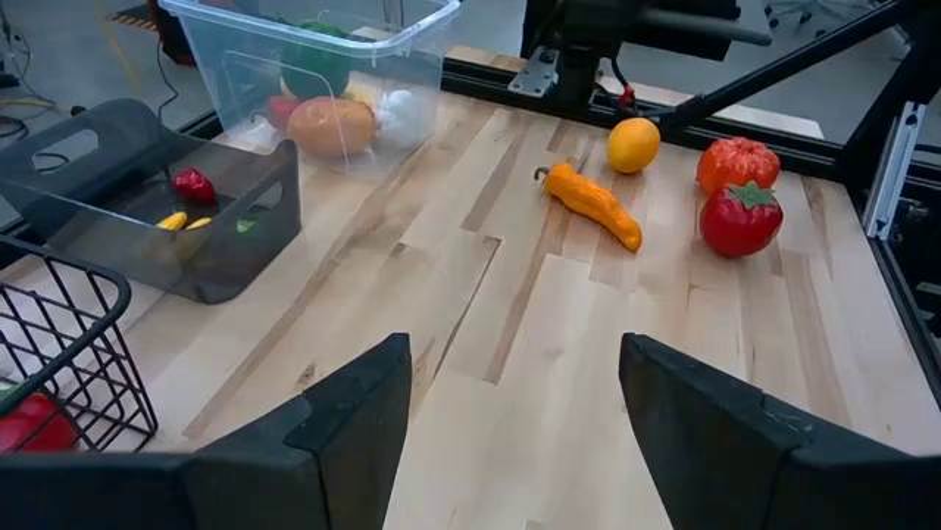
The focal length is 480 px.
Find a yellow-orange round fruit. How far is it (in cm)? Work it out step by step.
Pixel: (632, 140)
Opposite edges: (633, 118), (633, 172)
Size in pixels = 172 - 118 = 54 px
Real size ≈ 6.1 cm
Distance from the camera = focal length × real size / size in pixels = 480 × 6.1 / 54 = 54.2 cm
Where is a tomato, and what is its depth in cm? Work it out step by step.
Pixel: (740, 215)
Opposite edges: (723, 187), (756, 251)
Size in pixels = √((756 - 723)² + (251 - 187)²) = 72 px
Real size ≈ 6.6 cm
Distance from the camera = focal length × real size / size in pixels = 480 × 6.6 / 72 = 44.0 cm
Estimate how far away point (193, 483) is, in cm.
3.7
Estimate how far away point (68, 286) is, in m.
0.374
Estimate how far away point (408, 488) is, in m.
0.284
